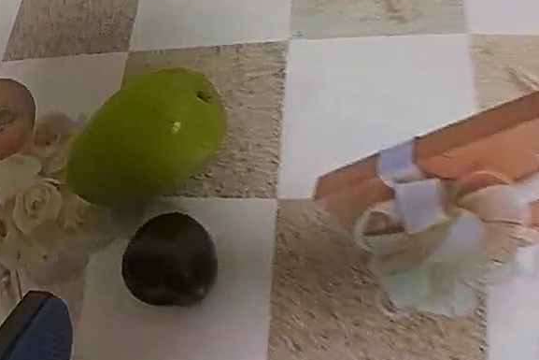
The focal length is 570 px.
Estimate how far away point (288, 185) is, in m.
0.187
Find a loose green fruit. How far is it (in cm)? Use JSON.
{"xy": [147, 151], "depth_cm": 16.8}
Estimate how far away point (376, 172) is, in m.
0.184
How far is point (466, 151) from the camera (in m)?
0.181
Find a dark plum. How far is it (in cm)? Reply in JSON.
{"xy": [170, 259], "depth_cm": 16.0}
